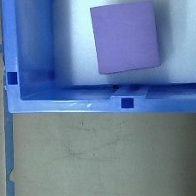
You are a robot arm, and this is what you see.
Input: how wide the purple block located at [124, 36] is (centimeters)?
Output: That'd be about 5.7 centimeters.
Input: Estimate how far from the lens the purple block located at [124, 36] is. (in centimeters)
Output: Looks like 36.4 centimeters.
